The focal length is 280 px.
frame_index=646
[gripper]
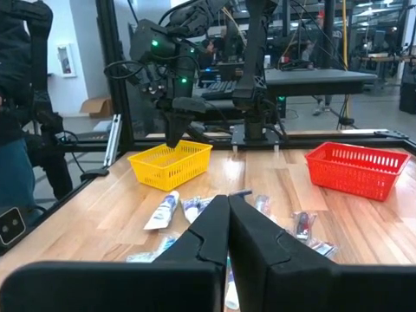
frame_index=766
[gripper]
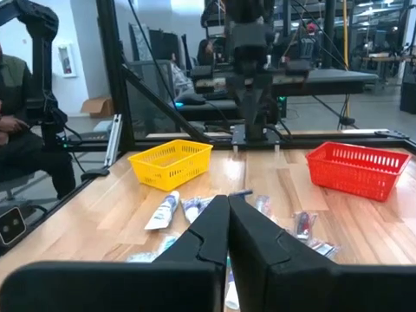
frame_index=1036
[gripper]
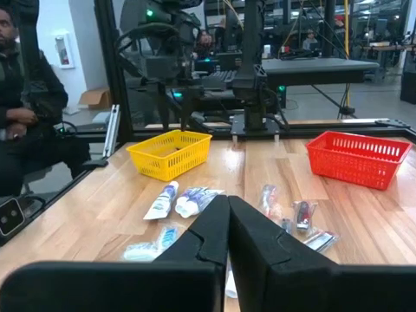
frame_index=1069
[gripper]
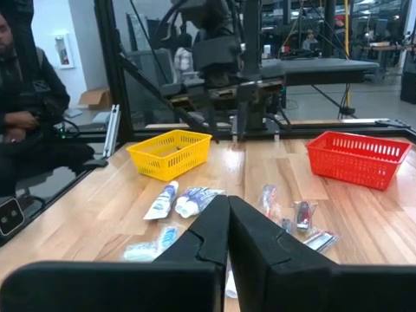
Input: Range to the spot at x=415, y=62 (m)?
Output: 4.109 m
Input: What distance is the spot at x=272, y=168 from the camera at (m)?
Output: 0.569 m
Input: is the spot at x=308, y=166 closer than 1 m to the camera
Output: Yes
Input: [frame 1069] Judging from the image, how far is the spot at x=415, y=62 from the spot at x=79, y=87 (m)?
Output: 5.613 m
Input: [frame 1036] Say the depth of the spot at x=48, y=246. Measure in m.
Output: 0.376 m
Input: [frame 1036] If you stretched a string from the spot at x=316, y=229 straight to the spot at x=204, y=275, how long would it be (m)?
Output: 0.380 m
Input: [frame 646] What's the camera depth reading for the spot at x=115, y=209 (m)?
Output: 0.490 m
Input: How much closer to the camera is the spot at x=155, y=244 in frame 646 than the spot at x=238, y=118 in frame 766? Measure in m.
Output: 0.685 m
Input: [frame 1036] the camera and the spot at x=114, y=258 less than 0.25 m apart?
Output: No
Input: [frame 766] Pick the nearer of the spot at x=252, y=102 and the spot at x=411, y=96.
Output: The spot at x=252, y=102
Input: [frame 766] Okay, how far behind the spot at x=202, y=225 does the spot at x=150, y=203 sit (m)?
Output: 0.426 m
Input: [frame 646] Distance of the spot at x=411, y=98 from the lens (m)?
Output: 4.086 m
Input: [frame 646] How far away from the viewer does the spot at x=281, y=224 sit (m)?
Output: 0.419 m
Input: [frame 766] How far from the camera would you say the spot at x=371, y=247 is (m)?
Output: 0.358 m
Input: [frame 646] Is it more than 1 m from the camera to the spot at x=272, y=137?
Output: No
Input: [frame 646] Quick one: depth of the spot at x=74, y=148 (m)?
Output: 0.825 m
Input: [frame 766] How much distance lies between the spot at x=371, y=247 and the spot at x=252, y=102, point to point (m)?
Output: 0.255 m
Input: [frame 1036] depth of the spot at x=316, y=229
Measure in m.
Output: 0.376 m
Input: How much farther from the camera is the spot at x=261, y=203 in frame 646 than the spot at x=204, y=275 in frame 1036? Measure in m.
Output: 0.441 m
